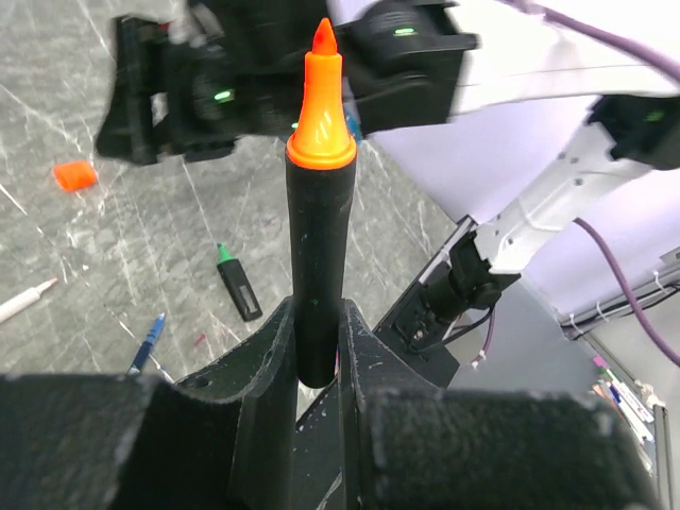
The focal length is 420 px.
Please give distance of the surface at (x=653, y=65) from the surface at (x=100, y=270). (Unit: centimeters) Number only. 49.2
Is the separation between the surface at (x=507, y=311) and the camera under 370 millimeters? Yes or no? No.
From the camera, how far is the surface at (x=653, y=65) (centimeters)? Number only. 28.4
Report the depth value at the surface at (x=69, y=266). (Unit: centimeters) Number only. 39.6
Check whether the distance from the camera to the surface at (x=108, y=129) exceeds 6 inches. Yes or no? Yes.
